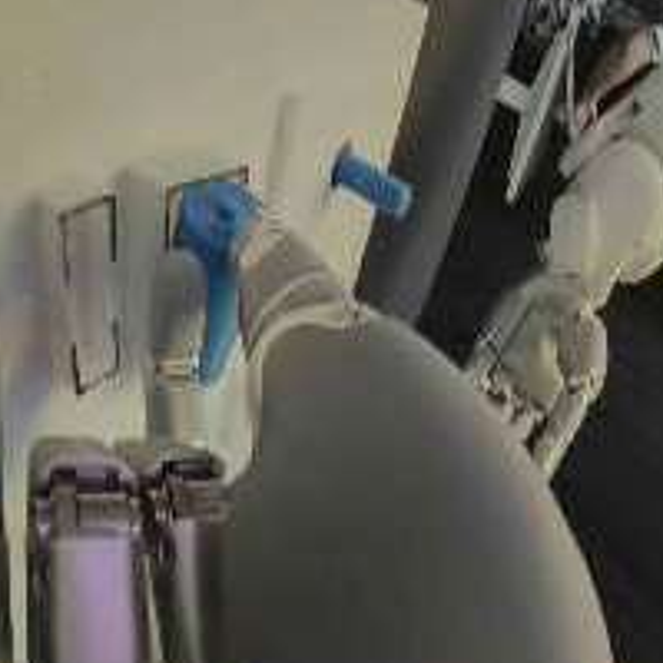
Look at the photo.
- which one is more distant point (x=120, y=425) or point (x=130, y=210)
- point (x=120, y=425)
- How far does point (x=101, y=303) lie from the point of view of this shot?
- roughly 0.130 meters
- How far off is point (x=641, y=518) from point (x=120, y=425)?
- roughly 1.533 meters
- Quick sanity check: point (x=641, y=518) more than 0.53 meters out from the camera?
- yes
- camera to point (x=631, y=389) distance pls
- roughly 1.647 meters
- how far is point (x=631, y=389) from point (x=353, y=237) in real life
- roughly 1.812 meters
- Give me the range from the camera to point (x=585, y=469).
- roughly 1.228 meters
